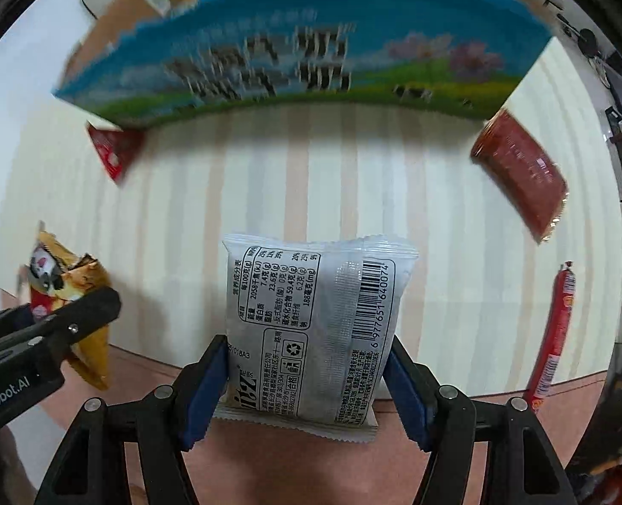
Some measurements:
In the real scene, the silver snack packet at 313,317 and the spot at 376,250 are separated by 3.8 centimetres, point to point.
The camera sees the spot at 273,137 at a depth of 19.0 centimetres.
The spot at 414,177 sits 17.0 centimetres from the camera.
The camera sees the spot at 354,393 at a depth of 11.0 centimetres.
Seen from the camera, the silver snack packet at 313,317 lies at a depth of 10.7 centimetres.
